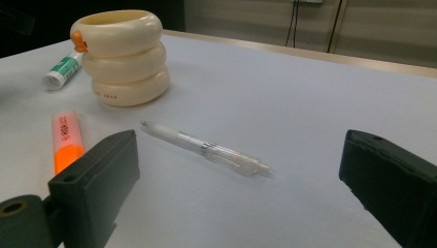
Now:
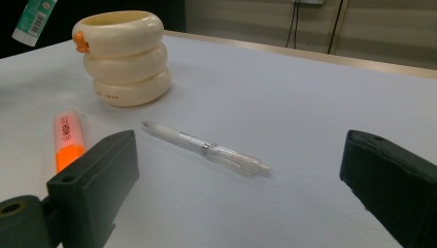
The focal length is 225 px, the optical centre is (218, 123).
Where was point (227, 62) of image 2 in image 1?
[226, 61]
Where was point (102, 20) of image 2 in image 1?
[100, 19]
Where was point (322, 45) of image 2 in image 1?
[321, 44]
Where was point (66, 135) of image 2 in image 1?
[65, 136]
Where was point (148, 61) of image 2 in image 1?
[147, 60]
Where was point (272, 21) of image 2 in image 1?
[272, 20]
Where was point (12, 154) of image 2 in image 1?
[11, 154]
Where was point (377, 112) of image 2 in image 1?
[377, 111]
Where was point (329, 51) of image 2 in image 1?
[328, 50]
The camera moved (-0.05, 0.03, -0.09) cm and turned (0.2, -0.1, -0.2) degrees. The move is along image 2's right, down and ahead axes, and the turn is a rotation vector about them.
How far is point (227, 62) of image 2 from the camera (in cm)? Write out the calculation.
Match in image 1: (226, 61)
Lens distortion: small
Without the rotation = (226, 61) rotated by (-0.2, 0.1, 0.2) degrees = (227, 62)
Parallax in x = 227 − 227 = 0 px, too small to triangulate
Estimated depth ≈ 38.8 cm
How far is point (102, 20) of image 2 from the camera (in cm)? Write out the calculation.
Match in image 1: (100, 19)
Lens distortion: small
Without the rotation = (100, 19) rotated by (-0.2, 0.1, 0.2) degrees = (101, 20)
Parallax in x = 101 − 102 = -1 px, too small to triangulate
Estimated depth ≈ 28.0 cm
